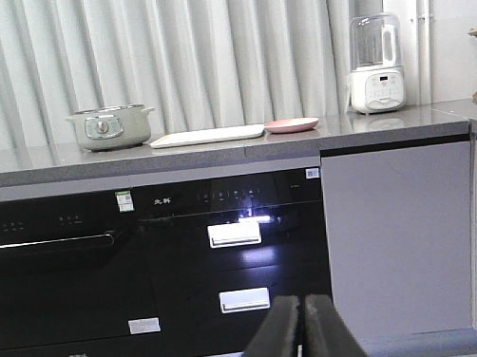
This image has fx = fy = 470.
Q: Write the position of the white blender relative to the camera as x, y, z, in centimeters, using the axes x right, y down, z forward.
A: (28.5, -52.2, 178.6)
